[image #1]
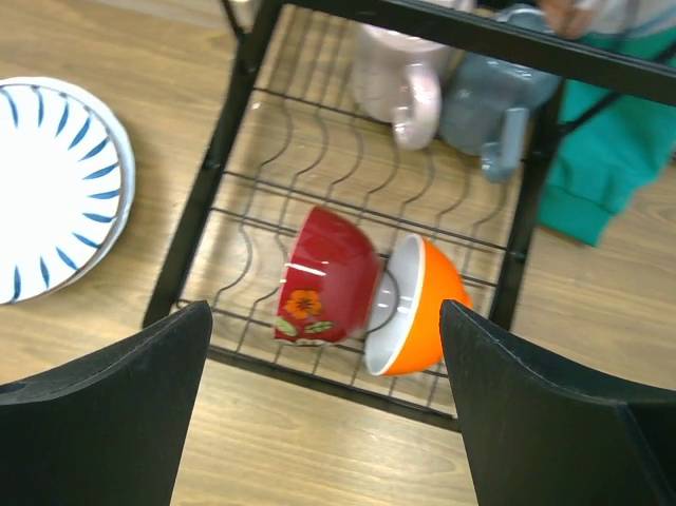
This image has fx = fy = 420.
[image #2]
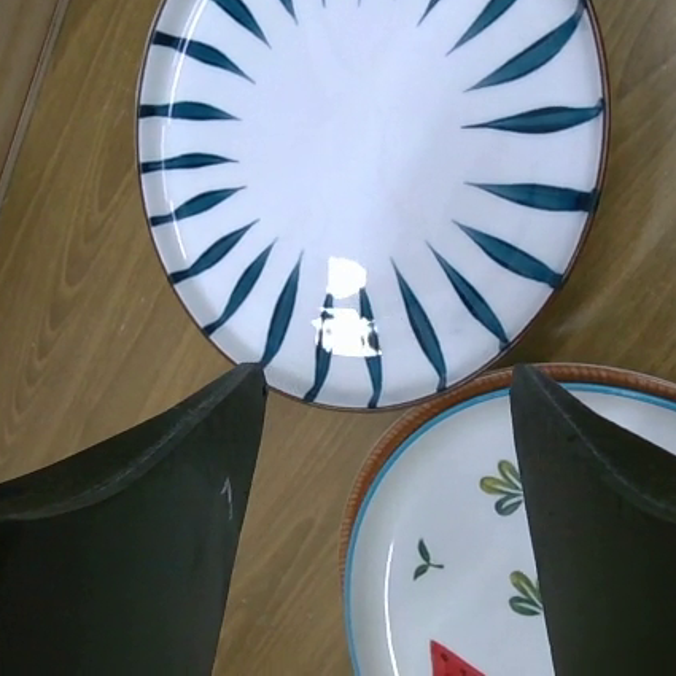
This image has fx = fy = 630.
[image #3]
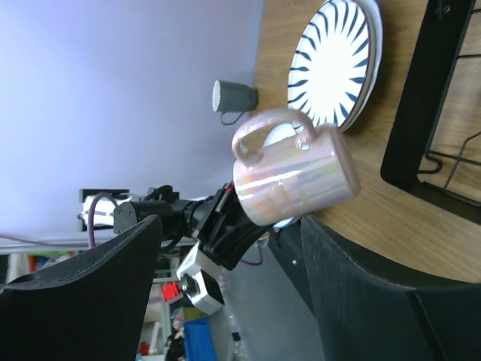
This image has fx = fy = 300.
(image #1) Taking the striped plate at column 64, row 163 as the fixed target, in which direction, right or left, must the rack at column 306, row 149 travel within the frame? Left.
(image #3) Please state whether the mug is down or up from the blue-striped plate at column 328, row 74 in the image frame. Down.
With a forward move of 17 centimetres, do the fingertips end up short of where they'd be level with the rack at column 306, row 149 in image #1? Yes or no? Yes.
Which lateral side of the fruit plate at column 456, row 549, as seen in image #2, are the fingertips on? Left.
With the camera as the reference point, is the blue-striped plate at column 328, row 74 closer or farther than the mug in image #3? Farther.
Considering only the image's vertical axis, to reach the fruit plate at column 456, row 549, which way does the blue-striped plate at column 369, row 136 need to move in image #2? Down.
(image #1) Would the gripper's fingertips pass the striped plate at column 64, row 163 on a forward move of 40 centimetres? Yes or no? Yes.
